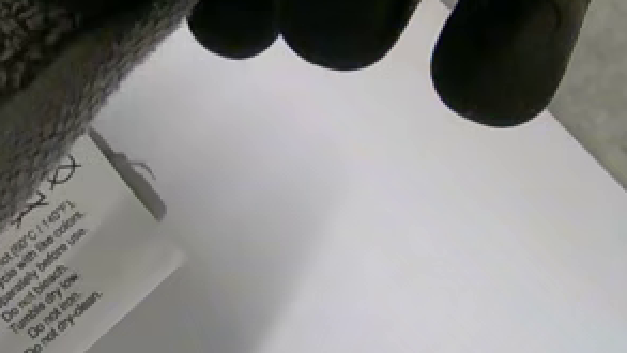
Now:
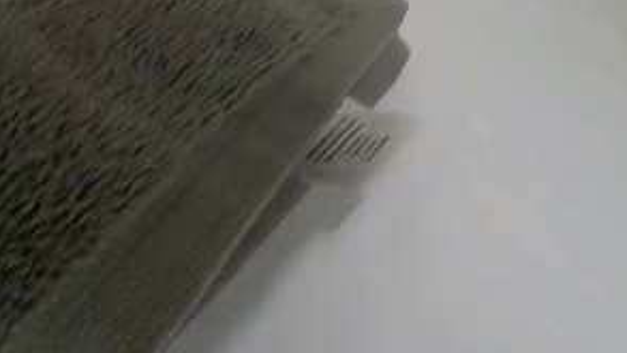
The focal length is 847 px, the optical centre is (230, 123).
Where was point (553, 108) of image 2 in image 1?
[383, 267]
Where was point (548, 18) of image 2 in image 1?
[389, 145]
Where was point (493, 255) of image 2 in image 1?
out of view
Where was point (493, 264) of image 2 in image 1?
out of view
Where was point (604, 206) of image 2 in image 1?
out of view
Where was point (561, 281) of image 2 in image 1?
out of view
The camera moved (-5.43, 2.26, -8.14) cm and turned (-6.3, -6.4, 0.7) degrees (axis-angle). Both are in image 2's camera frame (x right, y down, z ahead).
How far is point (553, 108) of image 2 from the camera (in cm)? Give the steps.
Match in image 1: (383, 267)
Lens distortion: small
With the camera's turn undone = (383, 267) rotated by (6.3, 6.4, -0.7) degrees = (482, 173)
Shift in x = 482 − 553 = -71 px
Pixels from centre = 482 − 230 = 252 px
Depth = (focal length × move right − pixels from centre × move ahead) ÷ shift = (847 × (-5.43) − 252 × (-8.14)) ÷ (-71) = (-4599.21 − (-2051.28)) ÷ (-71) = -2547.93 ÷ (-71) = 35.9 cm
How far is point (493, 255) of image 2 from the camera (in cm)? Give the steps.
Match in image 1: out of view, so can't triangulate
Depth ≈ 26.8 cm
